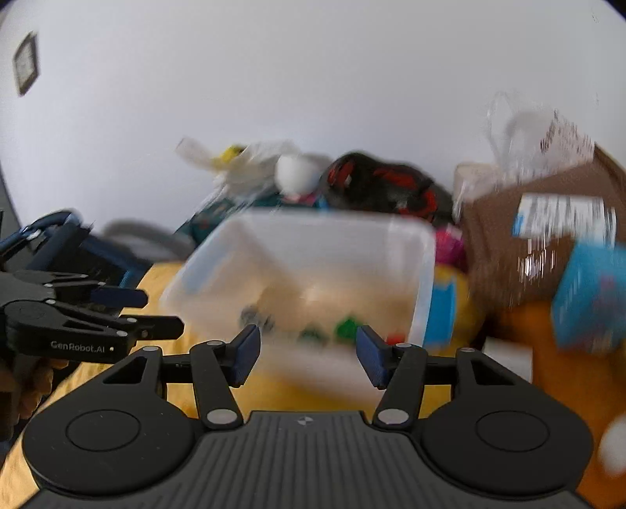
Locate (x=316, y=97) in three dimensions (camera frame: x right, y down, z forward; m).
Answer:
(0.008, -0.340, 0.529)

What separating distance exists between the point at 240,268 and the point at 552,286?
1.317ft

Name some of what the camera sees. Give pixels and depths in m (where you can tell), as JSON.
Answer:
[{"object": "brown parcel", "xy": [548, 219], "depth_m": 0.267}, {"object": "white bowl", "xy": [295, 172], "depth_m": 0.536}, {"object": "translucent white plastic bin", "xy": [313, 270], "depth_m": 0.408}, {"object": "blue box", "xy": [591, 290]}]

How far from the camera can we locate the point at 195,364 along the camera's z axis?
7.7 centimetres

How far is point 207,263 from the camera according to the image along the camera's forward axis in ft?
1.16

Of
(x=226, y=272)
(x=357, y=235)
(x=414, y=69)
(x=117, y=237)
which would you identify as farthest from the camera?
(x=117, y=237)

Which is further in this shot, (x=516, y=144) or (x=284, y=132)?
(x=284, y=132)

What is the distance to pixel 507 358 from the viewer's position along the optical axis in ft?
0.63

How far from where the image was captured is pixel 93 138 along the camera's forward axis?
72.7cm

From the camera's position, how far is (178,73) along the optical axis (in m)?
0.56

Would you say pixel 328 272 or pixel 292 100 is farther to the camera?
pixel 292 100

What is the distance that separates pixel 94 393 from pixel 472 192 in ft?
1.54

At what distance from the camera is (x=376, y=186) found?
579mm

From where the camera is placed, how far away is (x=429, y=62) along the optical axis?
1.357ft

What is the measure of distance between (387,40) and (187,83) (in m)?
0.47

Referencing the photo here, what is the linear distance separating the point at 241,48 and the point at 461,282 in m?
0.62

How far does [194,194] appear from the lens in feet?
2.54

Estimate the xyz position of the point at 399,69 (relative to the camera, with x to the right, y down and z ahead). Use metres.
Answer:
(0.163, -0.365, 0.441)
